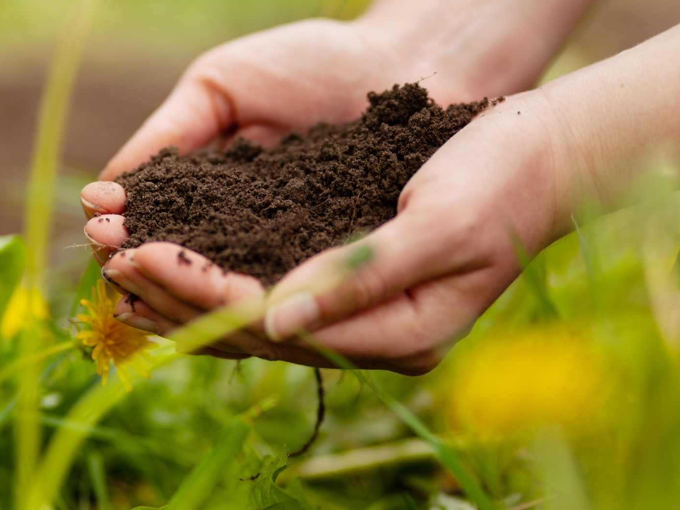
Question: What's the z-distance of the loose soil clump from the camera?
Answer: 0.36 m

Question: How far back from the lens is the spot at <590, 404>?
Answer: 0.29 m

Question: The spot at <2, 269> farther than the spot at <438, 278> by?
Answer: 0.07 m

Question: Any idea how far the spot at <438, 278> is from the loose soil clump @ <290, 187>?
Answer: 0.07 m

